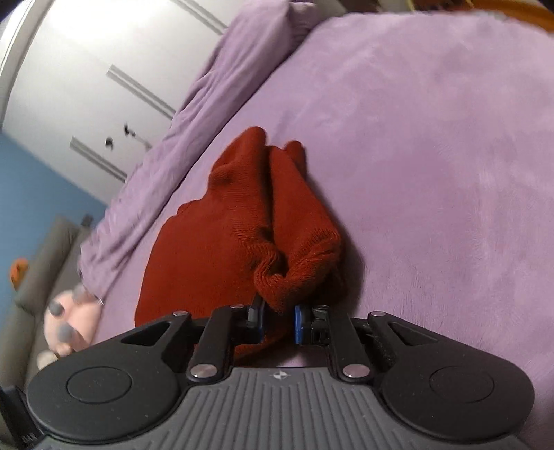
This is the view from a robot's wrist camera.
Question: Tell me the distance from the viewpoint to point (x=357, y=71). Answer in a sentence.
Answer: The depth is 10.6 inches.

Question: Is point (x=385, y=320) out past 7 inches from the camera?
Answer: No

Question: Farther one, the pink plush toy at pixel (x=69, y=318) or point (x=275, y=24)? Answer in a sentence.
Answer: That's the pink plush toy at pixel (x=69, y=318).

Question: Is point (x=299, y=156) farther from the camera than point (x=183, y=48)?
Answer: No

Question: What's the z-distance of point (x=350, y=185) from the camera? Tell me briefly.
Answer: Depth: 7.6 inches.

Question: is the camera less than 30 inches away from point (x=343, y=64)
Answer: Yes

